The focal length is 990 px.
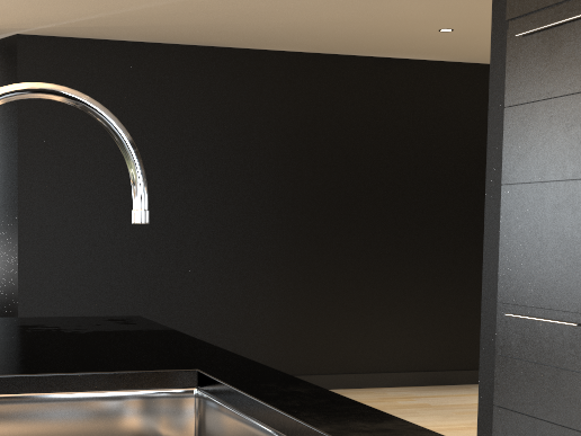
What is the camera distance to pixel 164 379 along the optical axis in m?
1.70

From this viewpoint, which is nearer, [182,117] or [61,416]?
[61,416]

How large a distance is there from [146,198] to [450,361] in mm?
7663

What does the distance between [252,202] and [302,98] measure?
36.5 inches

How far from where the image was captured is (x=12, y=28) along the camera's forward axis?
7.16m

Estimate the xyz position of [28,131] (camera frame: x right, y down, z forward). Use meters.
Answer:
(-1.95, -0.65, 7.34)

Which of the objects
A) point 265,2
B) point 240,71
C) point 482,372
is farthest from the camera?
point 240,71

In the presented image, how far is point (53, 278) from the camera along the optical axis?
24.3 feet

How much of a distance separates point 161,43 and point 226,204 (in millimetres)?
1335

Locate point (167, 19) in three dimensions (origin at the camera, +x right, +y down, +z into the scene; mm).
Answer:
(-848, -1350, 6900)

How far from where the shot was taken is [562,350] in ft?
13.6

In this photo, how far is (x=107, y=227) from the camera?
297 inches

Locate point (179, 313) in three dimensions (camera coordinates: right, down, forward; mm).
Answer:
(-871, 751, 7759)

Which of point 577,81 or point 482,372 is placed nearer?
point 577,81

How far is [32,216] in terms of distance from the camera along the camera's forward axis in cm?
735

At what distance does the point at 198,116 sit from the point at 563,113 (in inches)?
160

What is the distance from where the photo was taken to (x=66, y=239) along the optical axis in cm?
744

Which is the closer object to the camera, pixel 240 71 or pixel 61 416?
pixel 61 416

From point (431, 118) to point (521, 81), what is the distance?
410cm

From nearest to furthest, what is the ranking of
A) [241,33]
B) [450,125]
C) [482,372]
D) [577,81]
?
[577,81] < [482,372] < [241,33] < [450,125]

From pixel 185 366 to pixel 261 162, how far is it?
6301 mm

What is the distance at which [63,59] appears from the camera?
24.4ft

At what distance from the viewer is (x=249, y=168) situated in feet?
26.2
